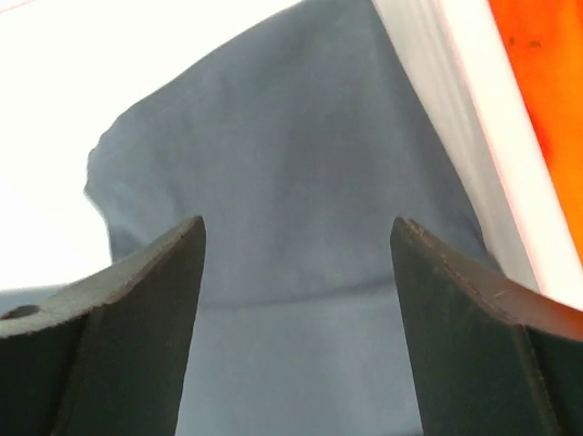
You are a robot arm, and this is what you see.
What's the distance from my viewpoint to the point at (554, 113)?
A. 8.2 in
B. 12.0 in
A

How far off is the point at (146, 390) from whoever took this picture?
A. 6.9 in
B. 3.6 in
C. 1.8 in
B

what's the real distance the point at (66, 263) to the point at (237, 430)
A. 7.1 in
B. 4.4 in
A

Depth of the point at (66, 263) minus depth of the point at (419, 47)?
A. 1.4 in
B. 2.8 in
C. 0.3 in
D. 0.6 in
B

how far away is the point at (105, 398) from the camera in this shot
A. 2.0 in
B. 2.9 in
B

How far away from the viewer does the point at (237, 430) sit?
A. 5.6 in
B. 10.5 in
B

